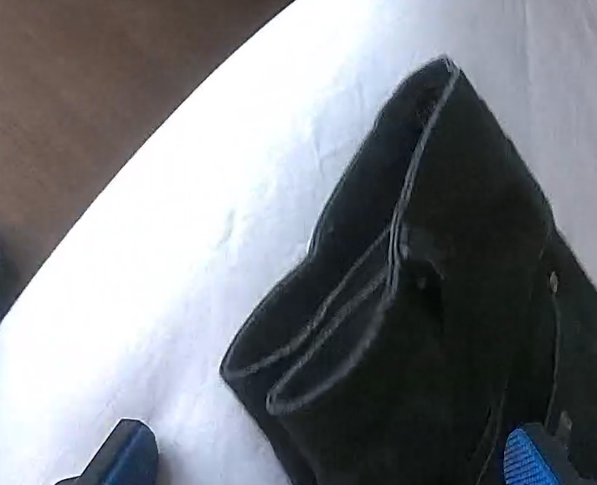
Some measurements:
- What's the z-distance of the point at (20, 152) from the camera?
Options: 0.495 meters | 1.326 meters | 2.169 meters | 0.810 meters
- 0.810 meters
- How long would a straight line from the point at (26, 234) to the point at (20, 152) be?
Options: 0.054 meters | 0.090 meters | 0.151 meters
- 0.151 meters
- Compare the point at (111, 132) with the point at (26, 234): which one is closer to the camera?
Options: the point at (26, 234) | the point at (111, 132)
- the point at (26, 234)
